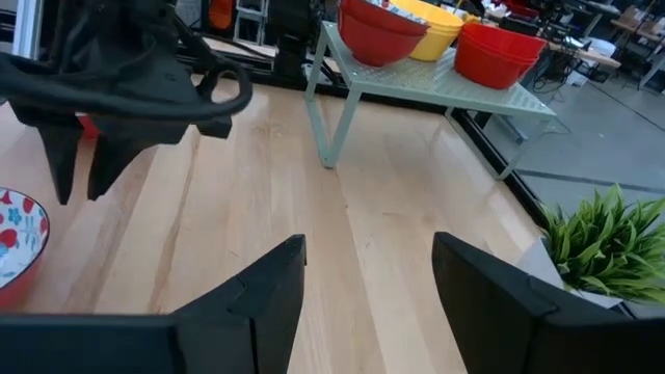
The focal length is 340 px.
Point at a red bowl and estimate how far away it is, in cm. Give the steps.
Pixel: (379, 47)
Opposite edges: (340, 31), (408, 54)
Size in pixels = sqrt((408 - 340)^2 + (54 - 31)^2) = 72 px
Actual size ≈ 9.0 cm
Distance = focal length * actual size / size in pixels = 340 * 9.0 / 72 = 42.5 cm
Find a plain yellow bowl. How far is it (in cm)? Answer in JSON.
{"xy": [437, 16], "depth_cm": 50.9}
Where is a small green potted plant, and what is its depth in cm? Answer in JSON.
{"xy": [596, 252], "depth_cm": 28.7}
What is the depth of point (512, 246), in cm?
44.7
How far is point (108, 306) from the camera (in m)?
0.266
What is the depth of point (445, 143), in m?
0.621
